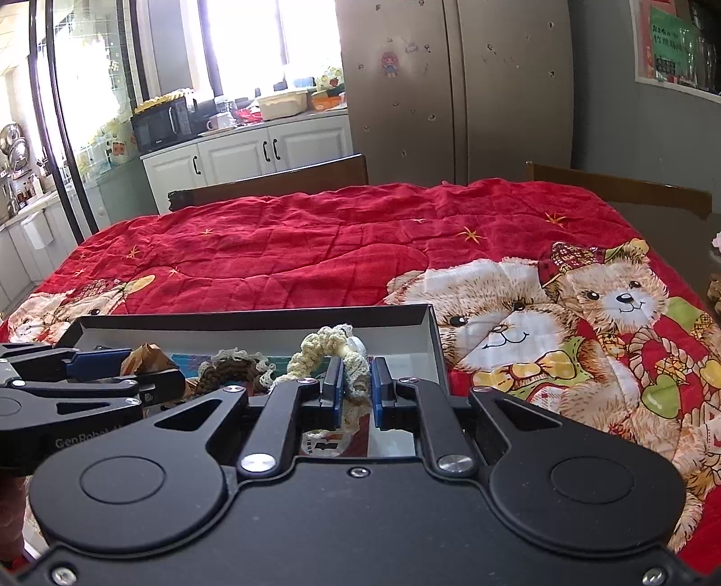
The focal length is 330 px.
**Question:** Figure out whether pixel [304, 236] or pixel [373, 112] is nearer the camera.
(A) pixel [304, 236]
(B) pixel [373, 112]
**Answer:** (A)

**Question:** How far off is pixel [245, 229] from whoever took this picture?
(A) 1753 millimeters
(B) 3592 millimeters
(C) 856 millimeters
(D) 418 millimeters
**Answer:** (D)

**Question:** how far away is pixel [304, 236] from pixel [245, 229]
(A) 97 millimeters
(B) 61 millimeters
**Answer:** (A)

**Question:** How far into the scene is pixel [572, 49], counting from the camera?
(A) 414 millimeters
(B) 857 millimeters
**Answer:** (B)

